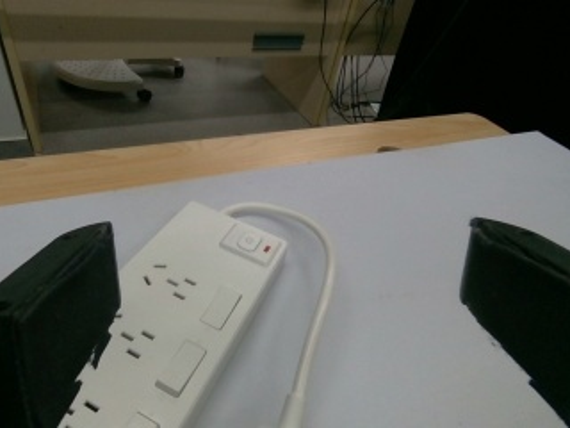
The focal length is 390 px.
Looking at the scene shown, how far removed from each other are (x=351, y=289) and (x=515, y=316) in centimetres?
21.9

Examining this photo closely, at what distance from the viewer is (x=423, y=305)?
0.301 m

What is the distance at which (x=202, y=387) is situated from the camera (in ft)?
0.639

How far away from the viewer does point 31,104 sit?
1198mm

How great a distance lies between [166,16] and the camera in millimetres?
1252

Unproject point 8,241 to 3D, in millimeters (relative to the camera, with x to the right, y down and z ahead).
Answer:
(-202, 20, 261)

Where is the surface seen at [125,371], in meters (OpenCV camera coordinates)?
(-0.082, 0.081, 0.191)

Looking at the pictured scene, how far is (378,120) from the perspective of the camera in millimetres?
1639

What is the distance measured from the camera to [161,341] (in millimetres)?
207

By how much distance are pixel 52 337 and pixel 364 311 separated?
24.8 cm

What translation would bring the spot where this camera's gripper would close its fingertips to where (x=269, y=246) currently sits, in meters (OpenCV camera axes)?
(-0.011, 0.017, 0.165)

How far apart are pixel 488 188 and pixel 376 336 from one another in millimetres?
271

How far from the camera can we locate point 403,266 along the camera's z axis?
1.079 ft

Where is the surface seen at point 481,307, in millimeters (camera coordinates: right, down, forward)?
(44, 21, 90)

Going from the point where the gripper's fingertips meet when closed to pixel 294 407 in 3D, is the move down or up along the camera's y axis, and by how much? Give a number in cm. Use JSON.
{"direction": "down", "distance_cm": 8.8}

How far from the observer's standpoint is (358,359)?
0.255 meters

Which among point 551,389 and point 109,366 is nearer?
point 551,389

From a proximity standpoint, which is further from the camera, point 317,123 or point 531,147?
point 317,123

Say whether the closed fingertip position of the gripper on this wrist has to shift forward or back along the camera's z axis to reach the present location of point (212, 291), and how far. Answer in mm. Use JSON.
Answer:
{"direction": "forward", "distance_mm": 127}

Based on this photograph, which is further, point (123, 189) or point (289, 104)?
point (289, 104)

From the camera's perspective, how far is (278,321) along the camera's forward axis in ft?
0.862

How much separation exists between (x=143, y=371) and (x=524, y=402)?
0.777 ft

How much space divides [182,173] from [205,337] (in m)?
0.219

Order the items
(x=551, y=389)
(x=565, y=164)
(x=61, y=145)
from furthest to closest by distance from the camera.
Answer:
(x=61, y=145) → (x=565, y=164) → (x=551, y=389)

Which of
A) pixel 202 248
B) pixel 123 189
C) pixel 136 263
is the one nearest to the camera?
pixel 136 263

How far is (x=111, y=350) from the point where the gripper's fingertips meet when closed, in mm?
141

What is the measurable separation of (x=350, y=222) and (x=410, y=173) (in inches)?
5.09
